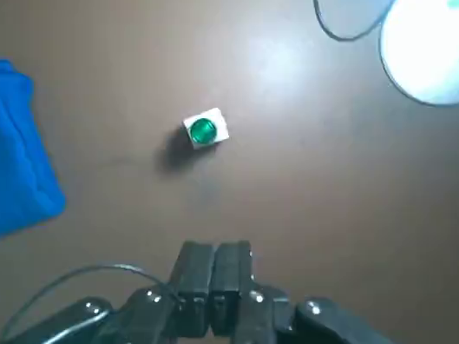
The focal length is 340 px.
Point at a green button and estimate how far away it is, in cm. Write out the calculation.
Pixel: (203, 131)
Endpoints: (189, 131), (216, 131)
Span in the image = 216 - 189 = 27 px
Physical span: about 2.3 cm
Distance from the camera = focal length * physical span / span in the image = 340 * 2.3 / 27 = 29.0 cm
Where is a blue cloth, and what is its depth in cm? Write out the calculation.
Pixel: (8, 190)
Endpoints: (11, 64), (11, 231)
Span in the image = 231 - 64 = 167 px
Physical span: about 18.0 cm
Distance from the camera = focal length * physical span / span in the image = 340 * 18.0 / 167 = 36.6 cm
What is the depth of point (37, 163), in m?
0.355
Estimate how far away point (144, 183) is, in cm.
37.8
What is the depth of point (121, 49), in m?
0.357
